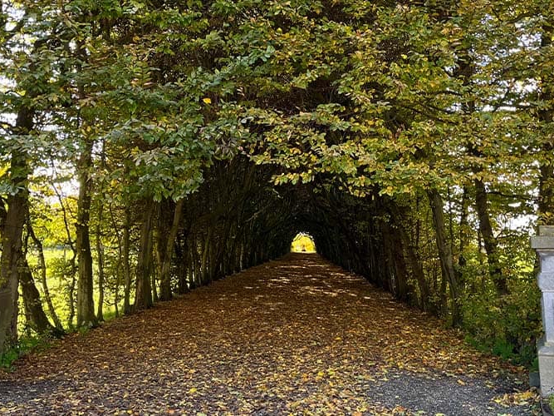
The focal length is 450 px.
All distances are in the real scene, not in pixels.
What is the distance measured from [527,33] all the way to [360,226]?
31.9 feet

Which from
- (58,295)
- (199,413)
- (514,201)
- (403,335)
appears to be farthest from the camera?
(58,295)

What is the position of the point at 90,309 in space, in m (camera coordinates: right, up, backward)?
(-4.58, -2.49, -11.41)

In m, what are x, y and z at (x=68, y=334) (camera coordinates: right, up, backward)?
(-4.22, -2.58, -9.44)

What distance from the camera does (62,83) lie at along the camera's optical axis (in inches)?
242

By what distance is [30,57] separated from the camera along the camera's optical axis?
18.7 feet

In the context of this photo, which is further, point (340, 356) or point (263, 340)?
point (263, 340)

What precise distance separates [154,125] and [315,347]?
465cm

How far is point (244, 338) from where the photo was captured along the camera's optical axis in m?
8.76

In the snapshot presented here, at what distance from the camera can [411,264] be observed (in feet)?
40.1

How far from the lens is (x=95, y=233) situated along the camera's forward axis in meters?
12.6

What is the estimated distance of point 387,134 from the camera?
7.25 metres

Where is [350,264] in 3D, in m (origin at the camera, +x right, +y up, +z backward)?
(4.78, -3.70, -28.96)

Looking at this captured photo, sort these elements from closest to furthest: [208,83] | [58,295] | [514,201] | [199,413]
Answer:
[199,413]
[208,83]
[514,201]
[58,295]

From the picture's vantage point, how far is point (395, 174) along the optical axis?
633 centimetres

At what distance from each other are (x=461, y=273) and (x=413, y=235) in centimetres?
339

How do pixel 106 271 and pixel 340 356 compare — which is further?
pixel 106 271

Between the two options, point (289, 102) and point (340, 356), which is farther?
point (289, 102)

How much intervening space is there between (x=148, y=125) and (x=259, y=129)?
529cm

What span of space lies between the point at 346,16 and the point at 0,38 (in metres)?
5.52

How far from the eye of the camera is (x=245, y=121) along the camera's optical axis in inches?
260

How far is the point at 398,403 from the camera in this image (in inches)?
199

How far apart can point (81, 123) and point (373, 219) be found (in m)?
9.95
